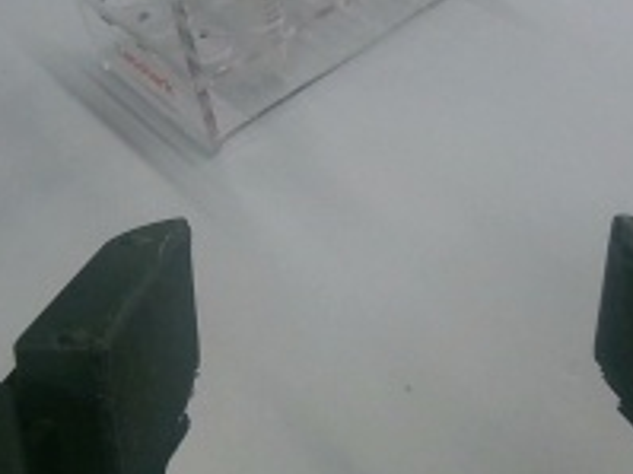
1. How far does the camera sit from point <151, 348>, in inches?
Approximately 3 inches
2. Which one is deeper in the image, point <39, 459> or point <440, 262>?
Point <440, 262>
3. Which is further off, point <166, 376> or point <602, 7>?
Point <602, 7>
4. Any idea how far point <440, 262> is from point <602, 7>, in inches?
Approximately 6 inches
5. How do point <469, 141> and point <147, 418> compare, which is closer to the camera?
Point <147, 418>
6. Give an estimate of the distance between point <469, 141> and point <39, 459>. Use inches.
Approximately 8 inches
